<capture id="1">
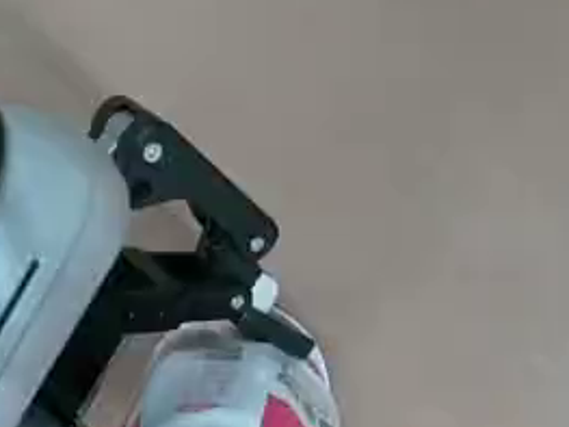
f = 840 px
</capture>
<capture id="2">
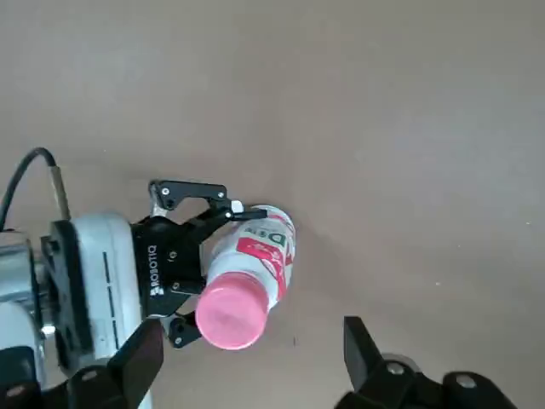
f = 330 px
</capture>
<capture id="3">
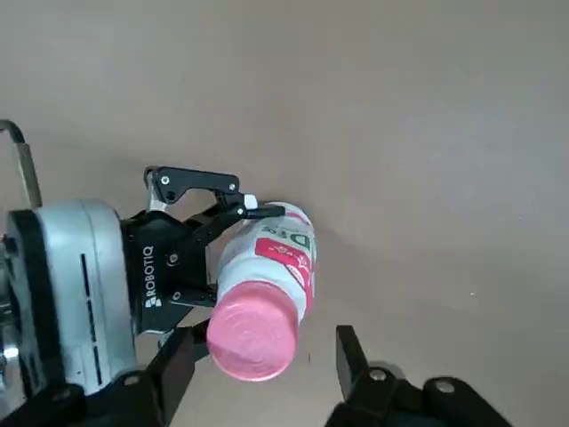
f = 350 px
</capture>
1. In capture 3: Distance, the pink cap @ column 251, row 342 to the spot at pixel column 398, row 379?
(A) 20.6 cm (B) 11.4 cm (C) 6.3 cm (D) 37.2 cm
(C) 6.3 cm
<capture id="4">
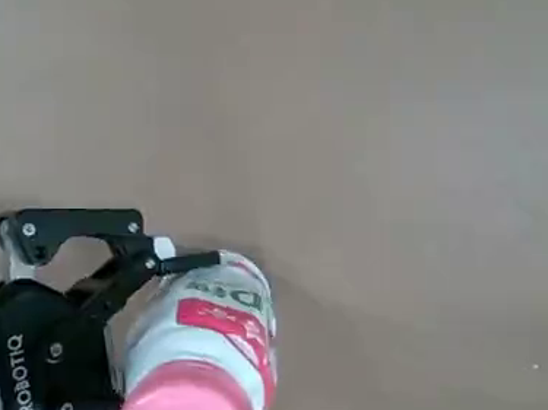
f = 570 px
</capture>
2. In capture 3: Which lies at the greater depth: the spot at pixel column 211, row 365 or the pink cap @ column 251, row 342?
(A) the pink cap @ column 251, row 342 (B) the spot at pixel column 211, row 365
(B) the spot at pixel column 211, row 365
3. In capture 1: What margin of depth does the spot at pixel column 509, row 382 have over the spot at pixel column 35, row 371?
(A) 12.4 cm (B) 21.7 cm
(B) 21.7 cm
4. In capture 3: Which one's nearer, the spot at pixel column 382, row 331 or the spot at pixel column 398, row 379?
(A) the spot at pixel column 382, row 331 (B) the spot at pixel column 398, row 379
(B) the spot at pixel column 398, row 379
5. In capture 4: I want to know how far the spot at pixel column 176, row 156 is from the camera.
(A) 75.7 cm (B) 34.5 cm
(B) 34.5 cm
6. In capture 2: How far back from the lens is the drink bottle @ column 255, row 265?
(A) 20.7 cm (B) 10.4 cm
(A) 20.7 cm
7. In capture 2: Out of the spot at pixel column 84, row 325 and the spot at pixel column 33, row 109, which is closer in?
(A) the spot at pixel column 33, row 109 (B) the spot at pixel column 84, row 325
(B) the spot at pixel column 84, row 325
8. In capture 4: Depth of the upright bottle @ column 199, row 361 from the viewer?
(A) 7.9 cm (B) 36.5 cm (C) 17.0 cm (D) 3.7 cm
(C) 17.0 cm
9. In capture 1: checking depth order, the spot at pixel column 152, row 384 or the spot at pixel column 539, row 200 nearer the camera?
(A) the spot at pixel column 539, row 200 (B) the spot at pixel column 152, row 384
(B) the spot at pixel column 152, row 384
